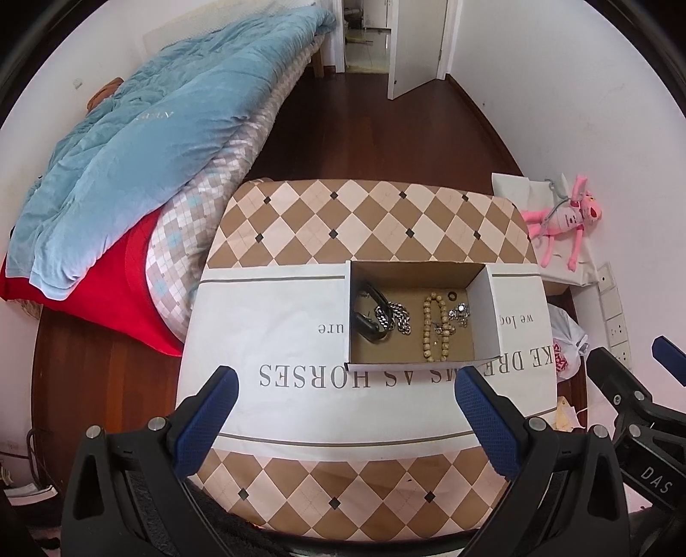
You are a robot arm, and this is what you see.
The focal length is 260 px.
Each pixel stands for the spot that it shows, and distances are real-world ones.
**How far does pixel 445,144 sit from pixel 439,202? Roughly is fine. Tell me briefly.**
Best guess: 43 inches.

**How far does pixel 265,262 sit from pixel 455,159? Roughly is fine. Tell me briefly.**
Best guess: 48 inches.

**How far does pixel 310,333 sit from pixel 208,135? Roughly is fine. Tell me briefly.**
Best guess: 18 inches.

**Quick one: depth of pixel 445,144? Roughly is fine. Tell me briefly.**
Looks like 48 inches.

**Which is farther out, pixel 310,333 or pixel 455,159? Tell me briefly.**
Probably pixel 455,159.

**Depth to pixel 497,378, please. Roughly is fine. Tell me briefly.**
About 12 inches from the camera.

